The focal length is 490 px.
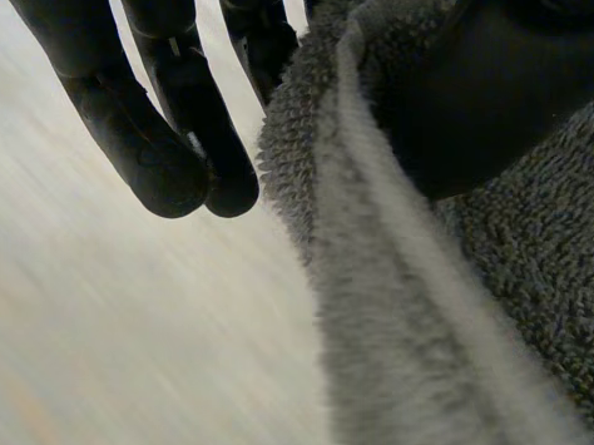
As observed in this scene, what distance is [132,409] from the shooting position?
510 mm

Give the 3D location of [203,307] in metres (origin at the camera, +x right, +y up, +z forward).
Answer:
(-0.102, -0.094, 0.545)

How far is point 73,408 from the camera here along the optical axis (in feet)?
1.67

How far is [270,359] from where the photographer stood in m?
0.53

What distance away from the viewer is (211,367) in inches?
20.60

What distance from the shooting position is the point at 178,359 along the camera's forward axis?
52.7cm

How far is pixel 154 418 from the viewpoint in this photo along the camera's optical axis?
19.90 inches

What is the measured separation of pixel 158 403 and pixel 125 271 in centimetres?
14.8

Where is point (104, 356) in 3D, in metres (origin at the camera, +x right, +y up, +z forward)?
(-0.205, -0.143, 0.529)

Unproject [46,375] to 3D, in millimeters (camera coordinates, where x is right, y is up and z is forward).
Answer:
(-263, -161, 523)

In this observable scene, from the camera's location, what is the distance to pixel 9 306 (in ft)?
1.80

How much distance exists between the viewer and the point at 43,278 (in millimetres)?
556

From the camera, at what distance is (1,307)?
0.55m

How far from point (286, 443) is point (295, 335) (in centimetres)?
10.8
